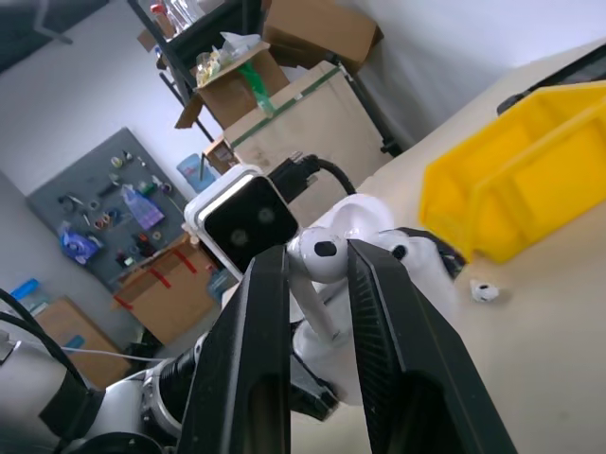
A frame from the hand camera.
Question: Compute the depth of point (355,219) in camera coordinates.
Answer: Point (355,219) sits about 13.4 cm away.

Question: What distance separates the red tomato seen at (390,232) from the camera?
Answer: I can't tell, because I don't see any red tomato.

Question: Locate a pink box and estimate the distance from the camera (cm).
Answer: I don't see a pink box.

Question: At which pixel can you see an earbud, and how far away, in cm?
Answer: (317,260), 10.3 cm

